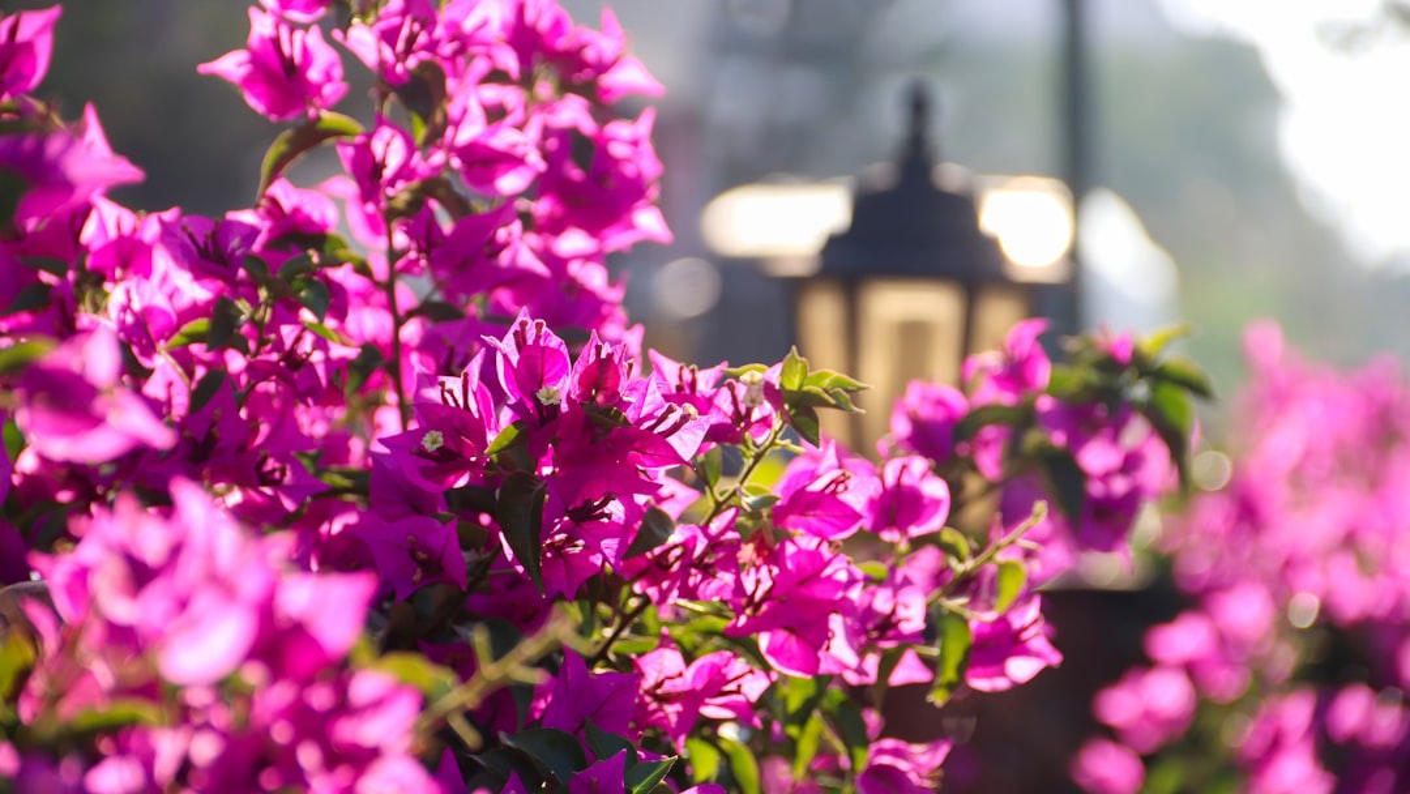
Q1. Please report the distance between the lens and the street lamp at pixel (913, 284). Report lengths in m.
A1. 1.863 meters

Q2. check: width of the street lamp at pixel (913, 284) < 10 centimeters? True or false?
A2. false

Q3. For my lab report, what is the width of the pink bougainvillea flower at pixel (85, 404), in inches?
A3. 1.8 inches

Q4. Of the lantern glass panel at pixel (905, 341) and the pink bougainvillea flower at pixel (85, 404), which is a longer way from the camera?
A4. the lantern glass panel

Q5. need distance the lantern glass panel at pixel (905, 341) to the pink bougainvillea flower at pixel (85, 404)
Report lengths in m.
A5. 1.079 meters

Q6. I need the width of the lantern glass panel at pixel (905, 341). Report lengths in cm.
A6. 8.2 centimeters

